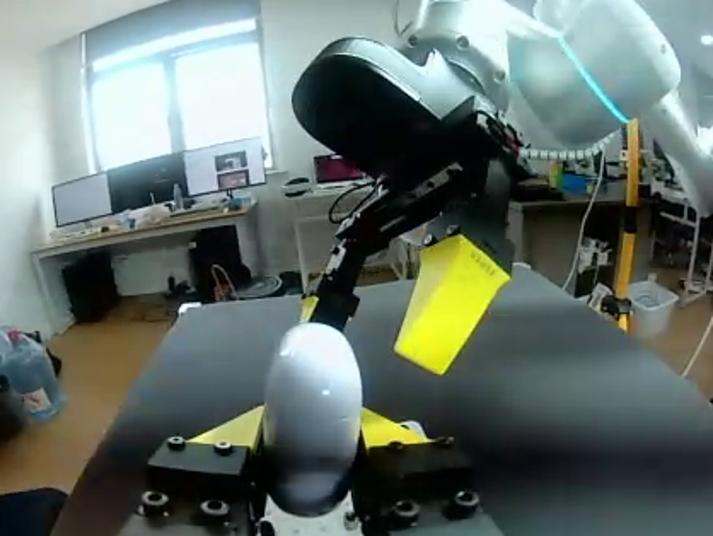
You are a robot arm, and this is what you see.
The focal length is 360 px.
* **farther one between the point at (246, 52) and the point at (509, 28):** The point at (246, 52).
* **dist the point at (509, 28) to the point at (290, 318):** 0.49 meters.
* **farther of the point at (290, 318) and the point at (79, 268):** The point at (79, 268).
